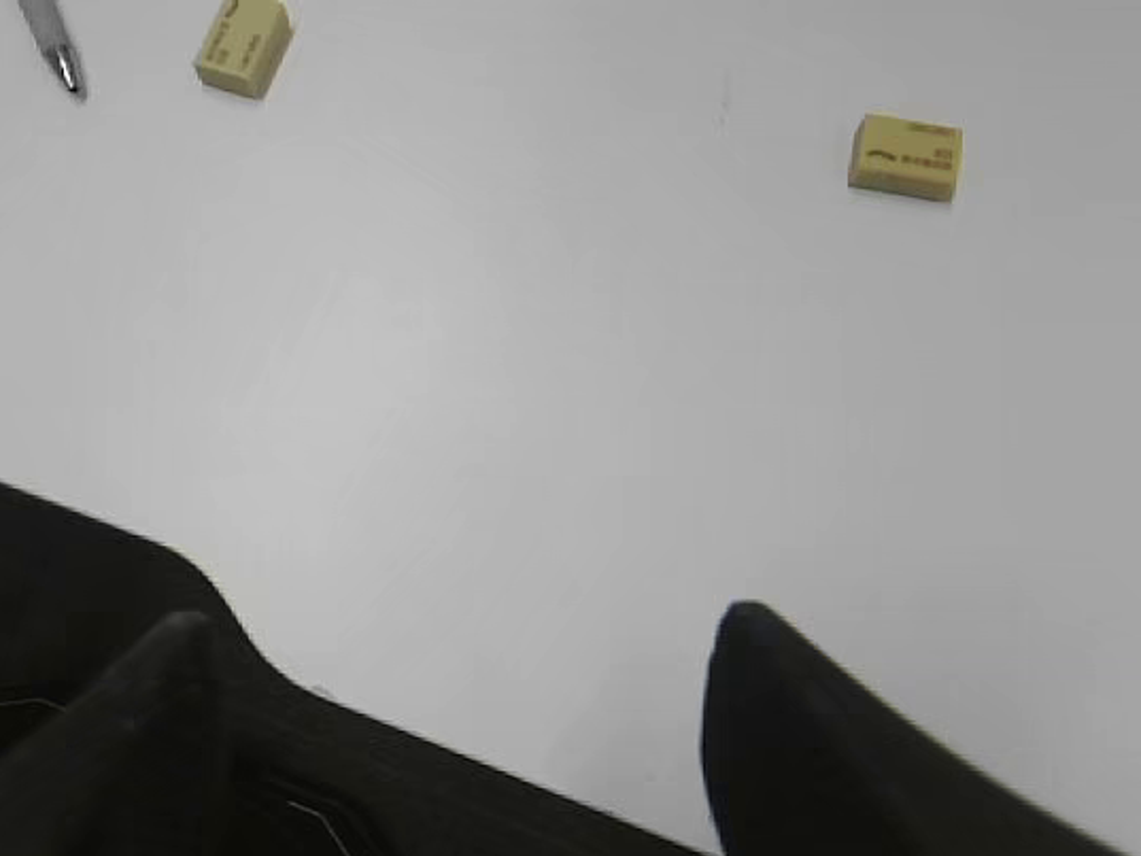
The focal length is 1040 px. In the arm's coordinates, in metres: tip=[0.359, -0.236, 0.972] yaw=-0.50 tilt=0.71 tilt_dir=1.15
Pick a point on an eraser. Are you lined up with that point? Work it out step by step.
Eraser: at (906, 158)
Where the gripper would land if it went straight down: (501, 738)
Error right in the image ≈ 0.135 m
Error up in the image ≈ 0.179 m
Image right, in the arm's axes = (cos(yaw), sin(yaw)) = (cos(-0.50), sin(-0.50)) = (0.878, -0.479)
Image up, in the arm's axes = (-sin(yaw), cos(yaw)) = (0.479, 0.878)
Move = error right × image right + error up × image up = 0.135 × (0.878, -0.479) + 0.179 × (0.479, 0.878) = (0.204, 0.092) m
Target = tip + move = (0.359, -0.236) + (0.204, 0.092) = (0.563, -0.144) m
Distance to move = √(0.204² + 0.092²) = 0.224 m
Lined up (within 0.02 m)? 0.224 ≥ 0.02, so no
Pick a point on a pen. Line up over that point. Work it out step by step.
Pen: at (71, 75)
Where the gripper would land if it went straight down: (501, 738)
Error right in the image ≈ -0.141 m
Error up in the image ≈ 0.224 m
Image right, in the arm's axes = (cos(yaw), sin(yaw)) = (cos(-0.50), sin(-0.50)) = (0.878, -0.479)
Image up, in the arm's axes = (-sin(yaw), cos(yaw)) = (0.479, 0.878)
Move = error right × image right + error up × image up = -0.141 × (0.878, -0.479) + 0.224 × (0.479, 0.878) = (-0.017, 0.264) m
Target = tip + move = (0.359, -0.236) + (-0.017, 0.264) = (0.342, 0.028) m
Distance to move = √((-0.017)² + 0.264²) = 0.265 m
Lined up already (within 0.02 m)? 0.265 ≥ 0.02, so no
